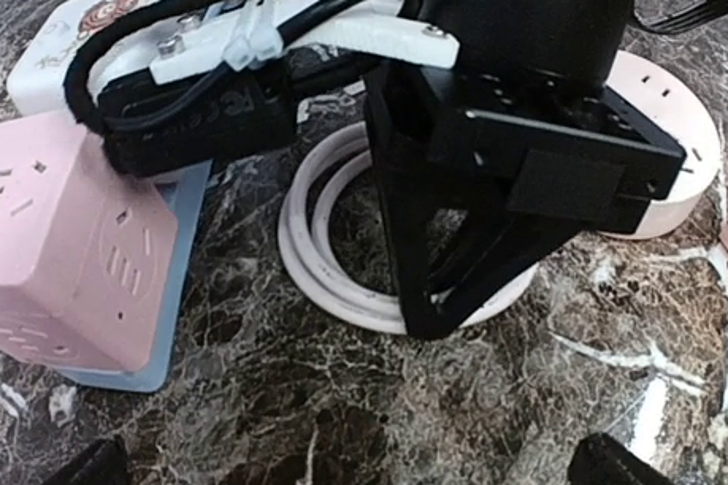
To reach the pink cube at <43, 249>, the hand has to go left.
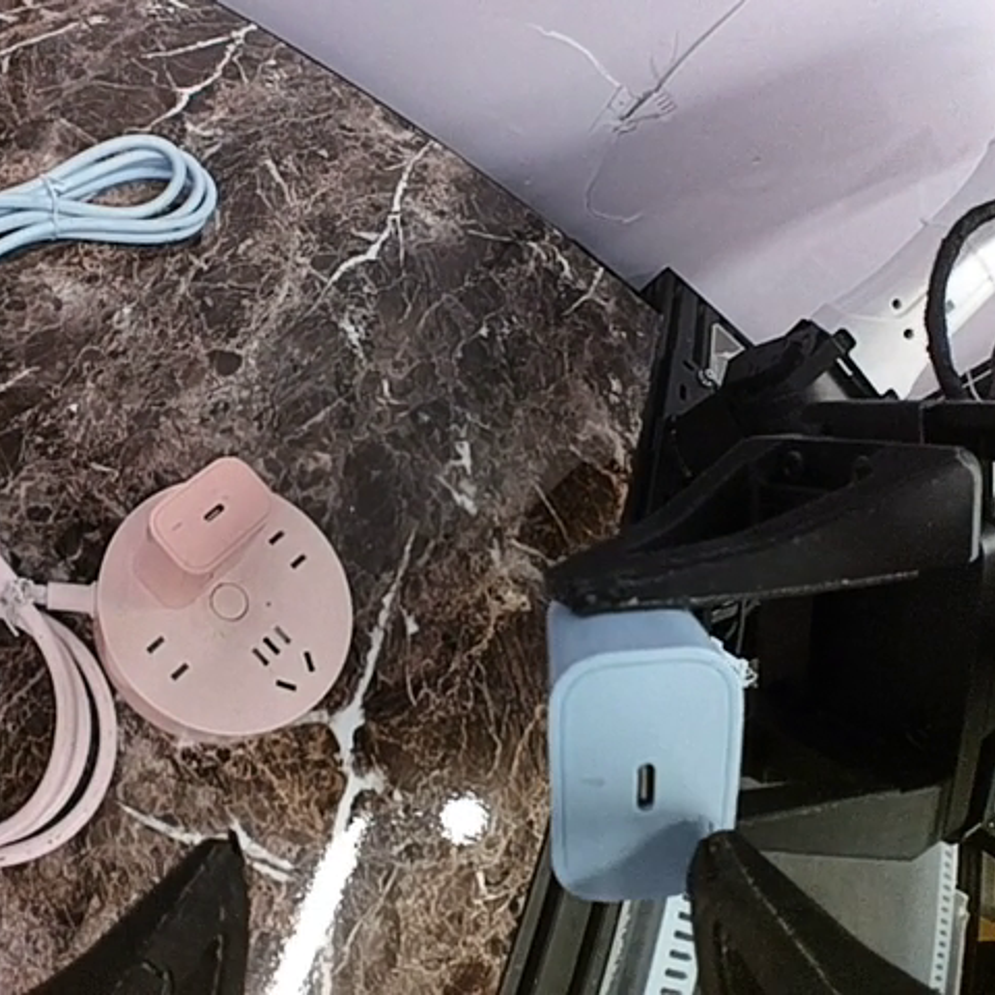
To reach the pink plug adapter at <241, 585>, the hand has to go left.
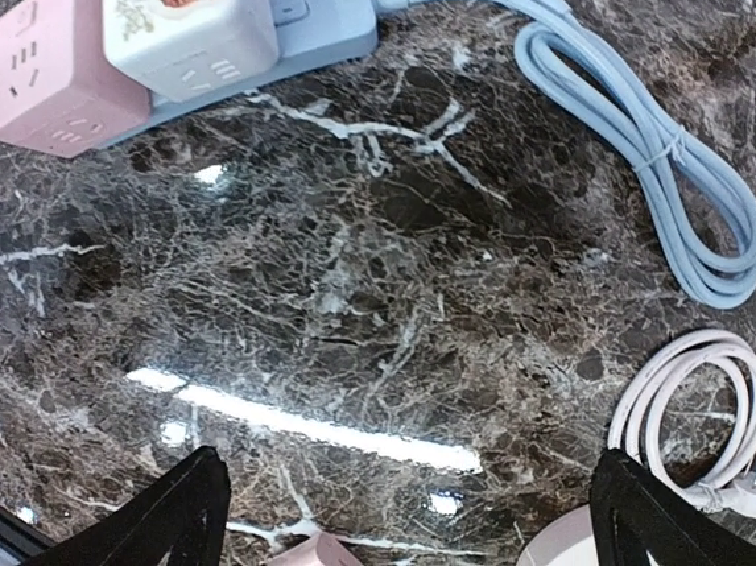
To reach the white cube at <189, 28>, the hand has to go left.
